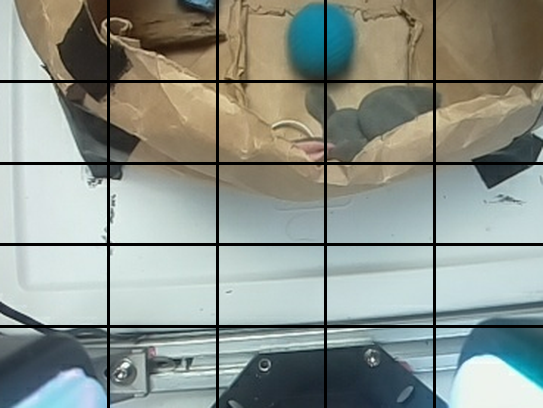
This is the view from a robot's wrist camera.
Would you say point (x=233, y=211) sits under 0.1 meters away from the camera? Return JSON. {"result": false}
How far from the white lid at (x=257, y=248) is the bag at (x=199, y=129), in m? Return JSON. {"result_m": 0.132}
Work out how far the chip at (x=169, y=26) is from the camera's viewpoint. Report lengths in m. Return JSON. {"result_m": 0.282}
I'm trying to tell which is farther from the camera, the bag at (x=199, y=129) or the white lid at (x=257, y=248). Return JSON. {"result": "white lid"}
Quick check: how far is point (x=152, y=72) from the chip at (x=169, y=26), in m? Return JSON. {"result_m": 0.128}
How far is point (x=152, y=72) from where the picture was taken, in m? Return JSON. {"result_m": 0.169}
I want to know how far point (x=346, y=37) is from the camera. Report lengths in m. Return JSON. {"result_m": 0.285}
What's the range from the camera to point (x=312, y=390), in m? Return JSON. {"result_m": 0.266}
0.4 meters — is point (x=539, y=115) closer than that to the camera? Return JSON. {"result": true}
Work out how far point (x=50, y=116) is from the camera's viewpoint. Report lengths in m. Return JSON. {"result_m": 0.298}
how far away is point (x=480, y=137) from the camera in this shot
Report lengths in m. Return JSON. {"result_m": 0.177}
